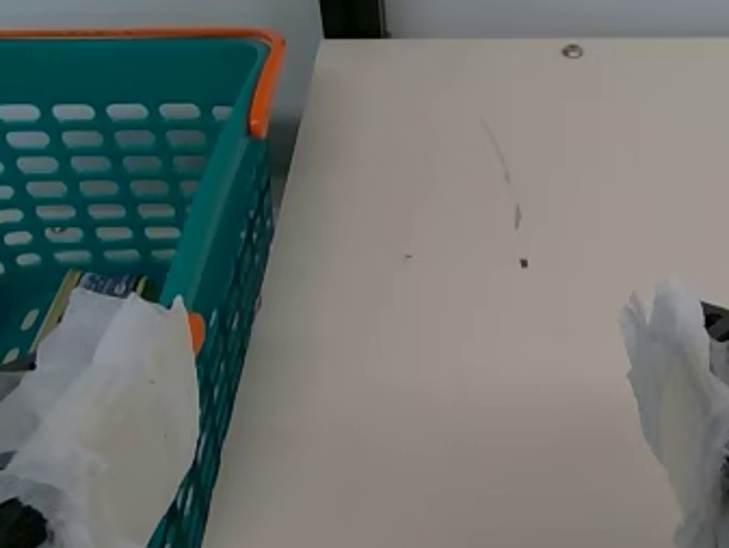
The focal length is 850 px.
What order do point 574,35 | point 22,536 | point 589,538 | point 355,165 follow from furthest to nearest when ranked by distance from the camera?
point 574,35 > point 355,165 > point 589,538 > point 22,536

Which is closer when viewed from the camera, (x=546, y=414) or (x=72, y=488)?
(x=72, y=488)

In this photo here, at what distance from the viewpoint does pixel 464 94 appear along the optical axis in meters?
0.49

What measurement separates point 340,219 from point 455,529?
0.18 meters

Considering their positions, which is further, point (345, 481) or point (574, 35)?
point (574, 35)

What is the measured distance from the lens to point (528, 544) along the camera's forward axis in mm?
296

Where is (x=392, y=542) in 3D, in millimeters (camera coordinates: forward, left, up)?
(304, -10, -98)

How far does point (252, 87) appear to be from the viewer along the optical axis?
0.40m

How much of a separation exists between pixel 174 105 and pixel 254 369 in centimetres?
20.8

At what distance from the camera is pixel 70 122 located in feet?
1.73

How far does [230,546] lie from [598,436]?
14.6cm

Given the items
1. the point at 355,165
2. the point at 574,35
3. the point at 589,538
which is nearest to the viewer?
the point at 589,538

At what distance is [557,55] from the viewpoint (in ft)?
1.68

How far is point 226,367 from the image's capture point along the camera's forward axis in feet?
1.15

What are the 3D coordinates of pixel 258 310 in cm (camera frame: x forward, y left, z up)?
(39.1, 4.7, -1.7)

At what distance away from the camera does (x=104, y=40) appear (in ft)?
1.62

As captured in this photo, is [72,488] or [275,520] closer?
[72,488]

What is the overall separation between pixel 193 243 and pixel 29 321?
0.891 ft

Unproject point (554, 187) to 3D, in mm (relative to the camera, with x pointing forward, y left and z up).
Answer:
(429, -98, 44)

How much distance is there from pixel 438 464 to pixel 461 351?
57mm

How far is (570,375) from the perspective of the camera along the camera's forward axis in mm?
347

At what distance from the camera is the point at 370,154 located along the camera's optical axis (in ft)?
1.51

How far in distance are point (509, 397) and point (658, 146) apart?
0.613 ft
